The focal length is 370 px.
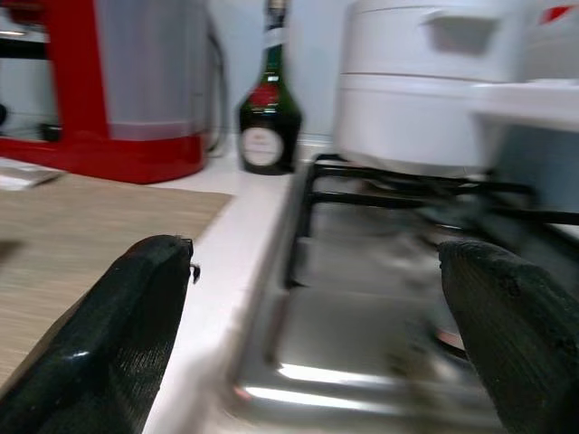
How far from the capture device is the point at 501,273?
0.240 ft

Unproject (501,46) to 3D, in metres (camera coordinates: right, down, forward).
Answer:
(0.194, -0.149, 0.325)

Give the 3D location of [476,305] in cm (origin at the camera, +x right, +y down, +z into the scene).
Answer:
(4.3, 2.1, 8.2)

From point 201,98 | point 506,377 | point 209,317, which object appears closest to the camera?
point 506,377

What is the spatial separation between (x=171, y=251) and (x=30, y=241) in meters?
0.241

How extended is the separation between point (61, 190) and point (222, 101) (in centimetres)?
27.8

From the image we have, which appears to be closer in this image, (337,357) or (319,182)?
(337,357)

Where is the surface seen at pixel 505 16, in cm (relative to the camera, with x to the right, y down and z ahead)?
(19.1, -17.0, 31.4)

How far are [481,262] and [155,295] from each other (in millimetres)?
70

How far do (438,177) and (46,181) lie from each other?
43.2 centimetres

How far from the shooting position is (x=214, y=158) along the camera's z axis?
585 mm

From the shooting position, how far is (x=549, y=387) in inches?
2.37

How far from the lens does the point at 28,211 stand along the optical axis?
0.326 m

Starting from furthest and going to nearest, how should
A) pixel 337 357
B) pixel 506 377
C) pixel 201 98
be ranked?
pixel 201 98 → pixel 337 357 → pixel 506 377

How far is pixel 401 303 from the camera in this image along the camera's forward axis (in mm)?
190

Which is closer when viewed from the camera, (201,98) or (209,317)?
(209,317)

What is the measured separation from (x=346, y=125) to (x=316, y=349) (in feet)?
0.984

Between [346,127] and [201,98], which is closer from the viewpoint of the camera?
[346,127]

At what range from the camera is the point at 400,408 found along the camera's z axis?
135 millimetres

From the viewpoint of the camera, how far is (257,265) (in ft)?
0.842

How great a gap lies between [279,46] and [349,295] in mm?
404

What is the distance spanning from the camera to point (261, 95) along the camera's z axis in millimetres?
499

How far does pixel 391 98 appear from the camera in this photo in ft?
1.165
